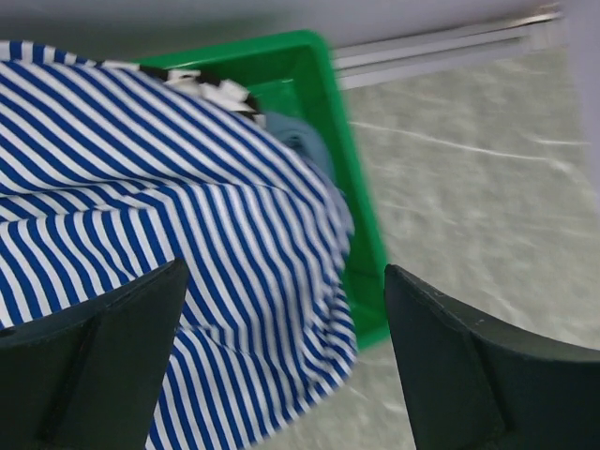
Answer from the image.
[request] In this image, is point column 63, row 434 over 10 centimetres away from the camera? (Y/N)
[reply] N
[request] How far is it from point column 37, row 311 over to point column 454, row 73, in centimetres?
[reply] 41.2
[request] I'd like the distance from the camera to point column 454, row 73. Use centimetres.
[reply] 38.1
